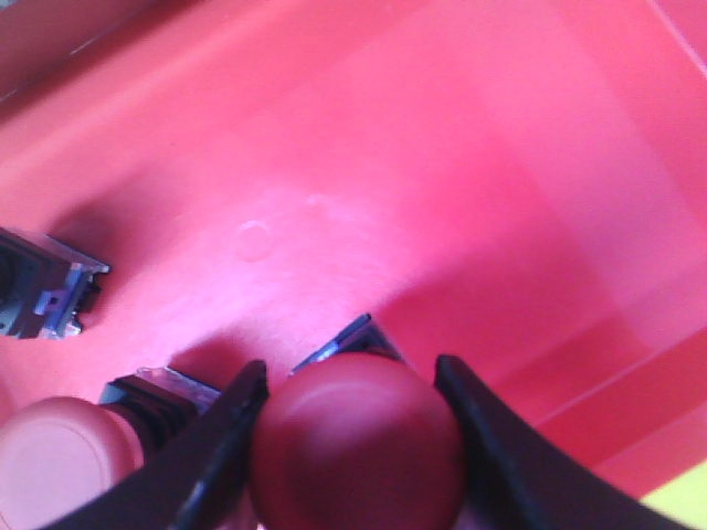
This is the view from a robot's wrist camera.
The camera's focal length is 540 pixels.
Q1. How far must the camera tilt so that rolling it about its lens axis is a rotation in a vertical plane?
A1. 81 degrees

